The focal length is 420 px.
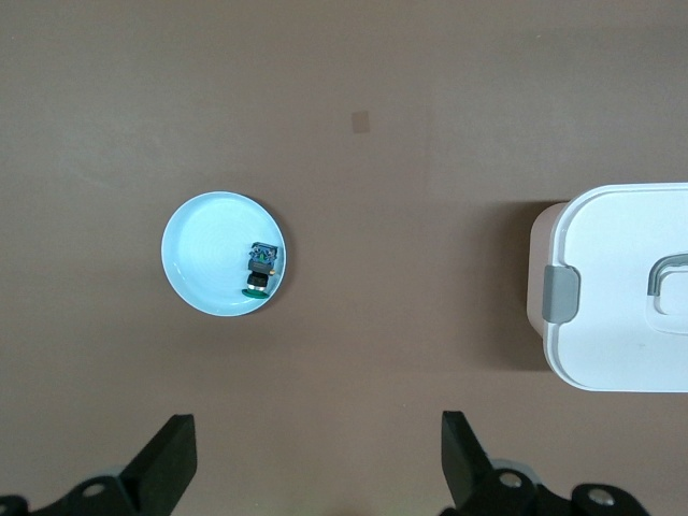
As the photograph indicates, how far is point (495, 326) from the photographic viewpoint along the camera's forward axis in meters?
0.621

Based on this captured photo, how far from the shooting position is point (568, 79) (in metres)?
0.560

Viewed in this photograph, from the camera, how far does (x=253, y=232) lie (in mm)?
611

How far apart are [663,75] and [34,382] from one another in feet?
3.404

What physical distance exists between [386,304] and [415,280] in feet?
0.186

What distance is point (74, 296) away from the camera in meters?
0.642

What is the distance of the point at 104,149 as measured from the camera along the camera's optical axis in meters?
0.603

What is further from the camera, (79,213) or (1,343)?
(1,343)

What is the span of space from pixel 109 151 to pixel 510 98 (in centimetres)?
57.5

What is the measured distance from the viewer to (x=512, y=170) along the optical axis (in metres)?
0.583

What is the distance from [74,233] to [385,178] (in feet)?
1.556

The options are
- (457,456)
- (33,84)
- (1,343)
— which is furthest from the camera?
(1,343)

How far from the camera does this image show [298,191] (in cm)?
60.1

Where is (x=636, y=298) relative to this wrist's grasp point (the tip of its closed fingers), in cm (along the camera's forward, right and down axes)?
(29.0, 32.9, -2.3)

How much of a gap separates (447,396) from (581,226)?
12.96 inches

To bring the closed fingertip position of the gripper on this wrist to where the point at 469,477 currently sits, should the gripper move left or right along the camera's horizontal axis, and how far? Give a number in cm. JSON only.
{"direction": "right", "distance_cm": 4.4}

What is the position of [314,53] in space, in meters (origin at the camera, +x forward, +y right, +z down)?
(0.569, -0.045, -0.288)

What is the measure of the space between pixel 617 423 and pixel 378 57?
0.650 metres

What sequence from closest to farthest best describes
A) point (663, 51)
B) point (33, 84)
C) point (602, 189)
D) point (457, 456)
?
1. point (457, 456)
2. point (602, 189)
3. point (663, 51)
4. point (33, 84)

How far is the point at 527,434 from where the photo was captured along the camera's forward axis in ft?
2.120

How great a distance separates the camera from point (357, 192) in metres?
0.598

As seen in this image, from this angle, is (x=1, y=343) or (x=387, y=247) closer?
(x=387, y=247)

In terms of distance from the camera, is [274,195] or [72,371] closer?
[274,195]

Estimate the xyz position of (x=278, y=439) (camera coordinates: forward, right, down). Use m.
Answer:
(0.667, -0.110, 0.284)

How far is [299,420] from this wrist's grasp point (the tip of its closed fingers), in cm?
53.4

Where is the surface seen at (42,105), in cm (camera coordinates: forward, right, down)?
(59.7, -44.1, -22.7)

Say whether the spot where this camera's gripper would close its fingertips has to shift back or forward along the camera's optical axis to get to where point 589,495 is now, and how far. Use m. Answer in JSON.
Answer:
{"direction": "back", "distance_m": 0.069}
